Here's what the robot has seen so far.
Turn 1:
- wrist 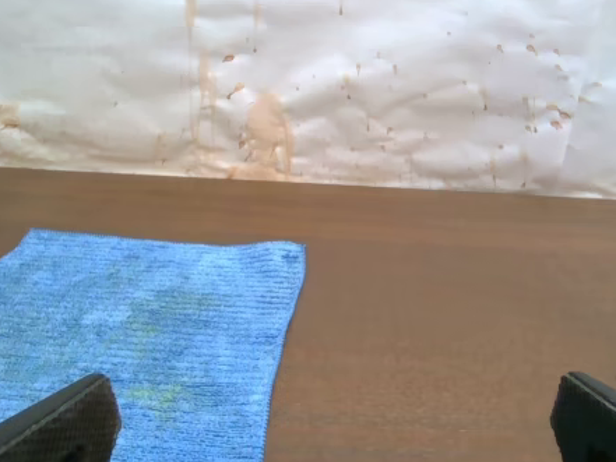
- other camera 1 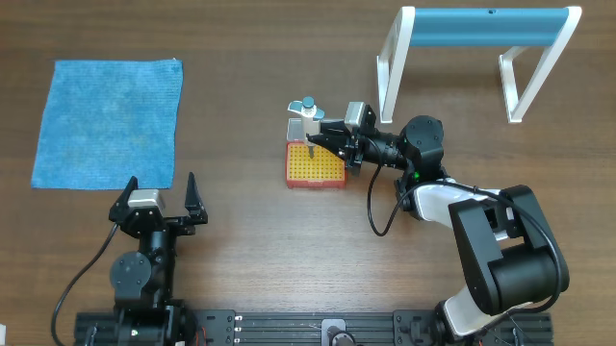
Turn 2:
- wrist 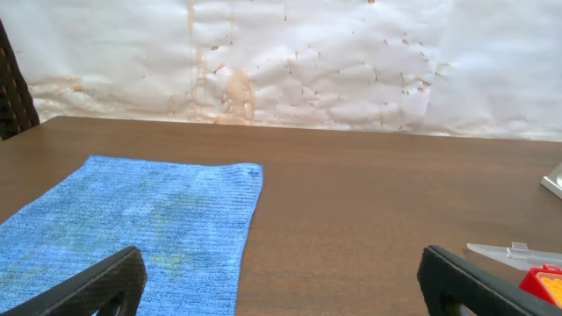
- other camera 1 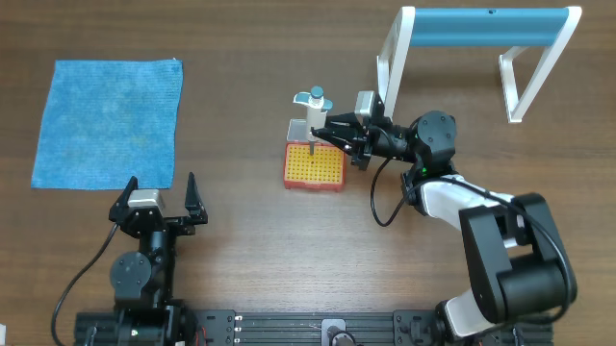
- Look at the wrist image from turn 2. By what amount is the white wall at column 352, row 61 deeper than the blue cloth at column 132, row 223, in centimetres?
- ~20.9cm.
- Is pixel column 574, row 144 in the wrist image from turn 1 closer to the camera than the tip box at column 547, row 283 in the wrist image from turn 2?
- Nope.
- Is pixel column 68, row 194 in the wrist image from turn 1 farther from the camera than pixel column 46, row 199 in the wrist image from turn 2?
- Yep.
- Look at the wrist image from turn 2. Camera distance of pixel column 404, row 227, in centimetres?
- ~35.8cm.
